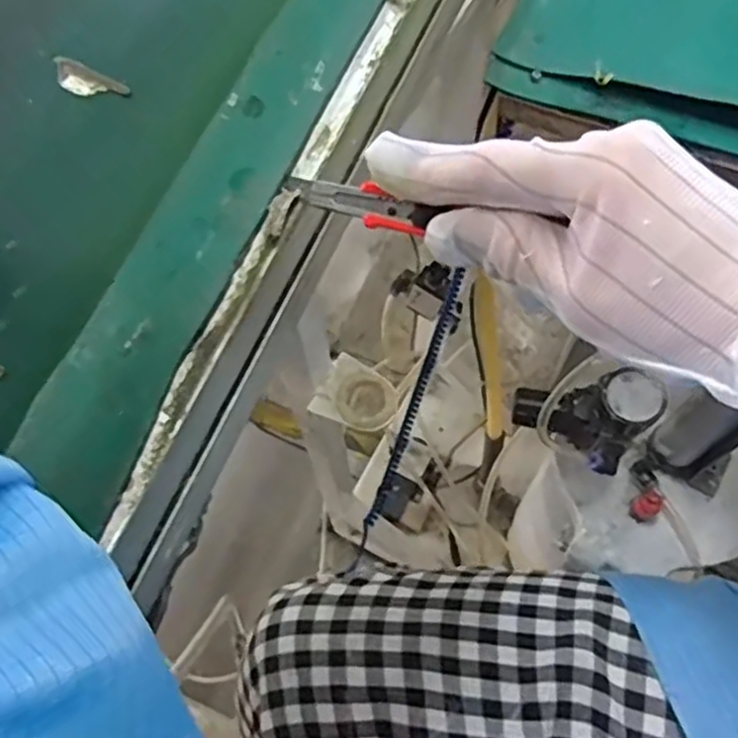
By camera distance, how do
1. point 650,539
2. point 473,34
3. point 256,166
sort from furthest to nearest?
point 650,539 > point 473,34 > point 256,166

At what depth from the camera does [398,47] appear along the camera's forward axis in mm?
322

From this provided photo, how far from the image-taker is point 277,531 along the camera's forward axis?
1065 mm

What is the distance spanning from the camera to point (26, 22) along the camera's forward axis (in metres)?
0.337

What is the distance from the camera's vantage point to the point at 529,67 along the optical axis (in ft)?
1.194

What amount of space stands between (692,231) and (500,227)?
0.200 feet

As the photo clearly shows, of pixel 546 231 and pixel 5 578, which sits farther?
pixel 546 231

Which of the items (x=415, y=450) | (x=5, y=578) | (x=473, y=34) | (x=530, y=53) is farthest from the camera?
(x=415, y=450)

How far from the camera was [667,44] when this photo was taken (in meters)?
0.365

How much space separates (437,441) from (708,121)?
26.07 inches

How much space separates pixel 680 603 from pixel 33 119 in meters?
0.420

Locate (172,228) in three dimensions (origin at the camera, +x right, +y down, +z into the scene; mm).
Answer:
(-76, -55, 279)

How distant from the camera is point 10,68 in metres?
0.326

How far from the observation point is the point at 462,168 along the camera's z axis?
240mm

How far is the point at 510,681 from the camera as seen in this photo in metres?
0.384

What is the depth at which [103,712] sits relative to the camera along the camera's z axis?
0.655 feet

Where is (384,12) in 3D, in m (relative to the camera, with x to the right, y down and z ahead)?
(0.007, -0.158, 0.318)

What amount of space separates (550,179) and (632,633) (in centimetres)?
28.1

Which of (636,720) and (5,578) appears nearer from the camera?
(5,578)

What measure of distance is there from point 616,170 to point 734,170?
16.6cm

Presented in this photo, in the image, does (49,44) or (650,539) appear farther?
(650,539)

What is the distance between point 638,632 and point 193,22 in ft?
1.262

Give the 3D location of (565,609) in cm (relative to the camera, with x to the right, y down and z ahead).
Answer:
(11.1, 13.6, 40.6)
